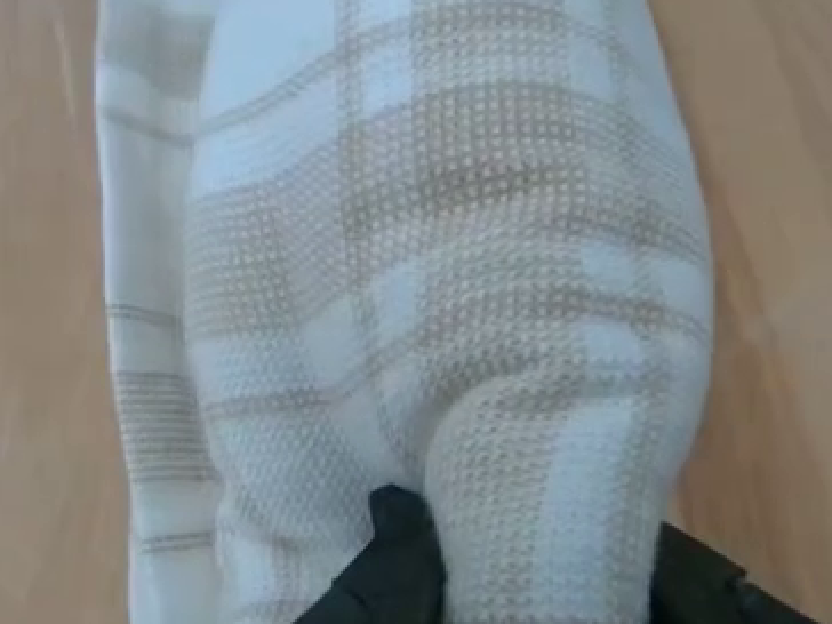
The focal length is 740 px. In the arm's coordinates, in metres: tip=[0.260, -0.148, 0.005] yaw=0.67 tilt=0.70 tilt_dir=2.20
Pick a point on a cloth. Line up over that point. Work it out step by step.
Cloth: at (405, 234)
Where the gripper would land: (509, 535)
Error right in the picture ≈ -0.016 m
Error up in the picture ≈ 0.034 m
Picture right, in the arm's axes = (cos(yaw), sin(yaw)) = (cos(0.67), sin(0.67)) = (0.784, 0.621)
Picture up, in the arm's axes = (-sin(yaw), cos(yaw)) = (-0.621, 0.784)
Move = error right · picture right + error up · picture up = -0.016 · (0.784, 0.621) + 0.034 · (-0.621, 0.784) = (-0.034, 0.017) m
Goal = tip + move = (0.260, -0.148) + (-0.034, 0.017) = (0.226, -0.131) m
Distance to move = √((-0.034)² + 0.017²) = 0.038 m
Lined up already (within 0.02 m)? 0.038 ≥ 0.02, so no
